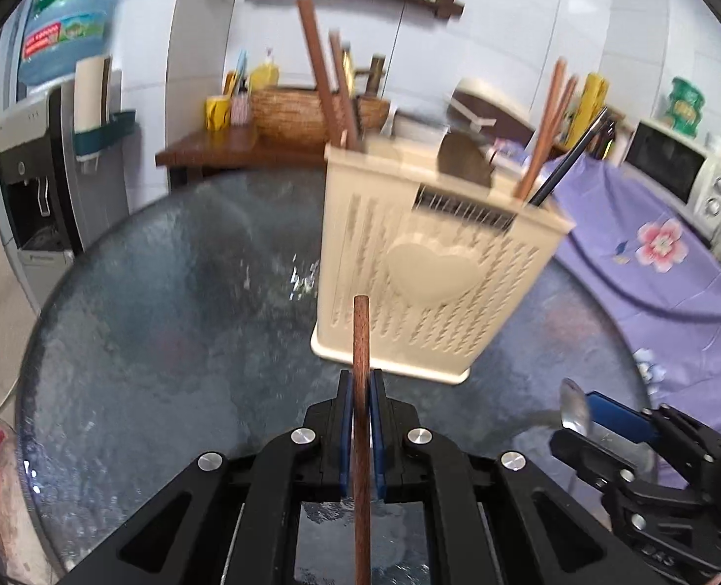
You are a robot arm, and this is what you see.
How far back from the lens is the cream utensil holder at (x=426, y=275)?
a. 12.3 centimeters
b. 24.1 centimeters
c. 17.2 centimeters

c.

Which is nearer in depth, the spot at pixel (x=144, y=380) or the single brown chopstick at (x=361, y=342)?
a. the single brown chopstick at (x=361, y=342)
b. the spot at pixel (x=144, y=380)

a.

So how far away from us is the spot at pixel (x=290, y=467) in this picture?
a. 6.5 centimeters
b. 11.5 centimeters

a.

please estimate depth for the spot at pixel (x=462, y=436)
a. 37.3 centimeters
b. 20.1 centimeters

b.

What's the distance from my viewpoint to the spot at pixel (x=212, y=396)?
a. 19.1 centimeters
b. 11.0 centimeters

a.

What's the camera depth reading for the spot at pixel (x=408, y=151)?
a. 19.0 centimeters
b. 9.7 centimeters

a.

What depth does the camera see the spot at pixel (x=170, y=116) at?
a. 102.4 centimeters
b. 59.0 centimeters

b.

